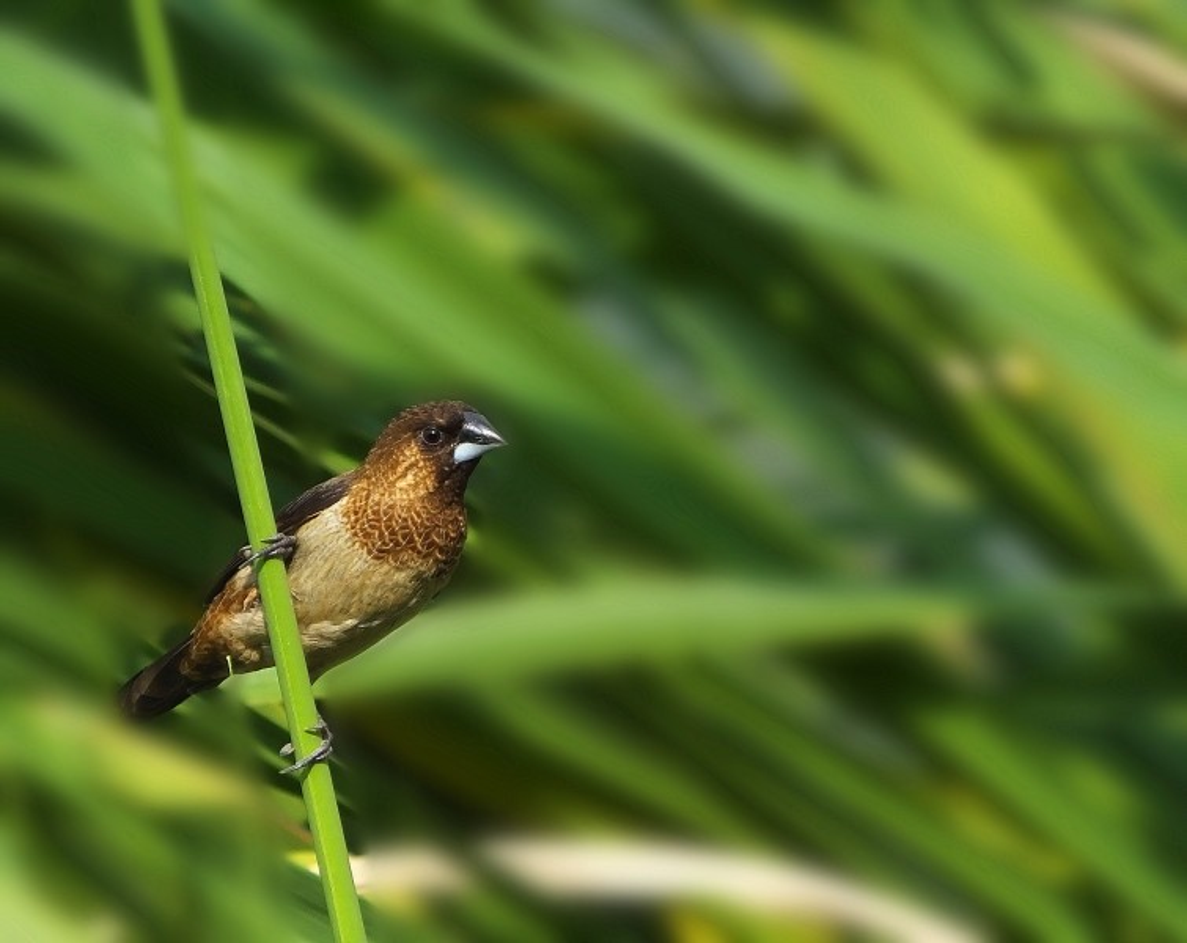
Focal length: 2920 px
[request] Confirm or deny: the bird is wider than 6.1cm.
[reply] No.
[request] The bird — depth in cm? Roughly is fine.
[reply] 62cm.
